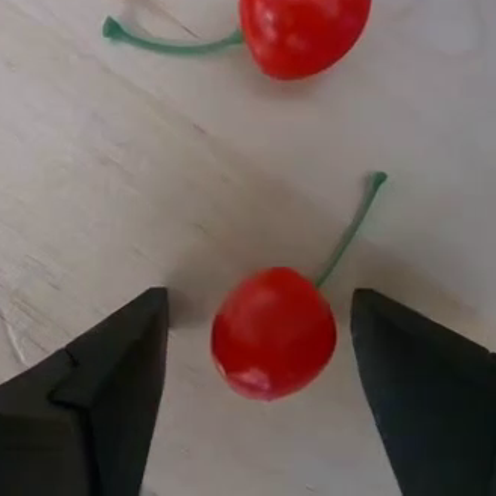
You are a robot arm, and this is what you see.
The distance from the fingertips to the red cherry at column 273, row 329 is 2.0 centimetres.
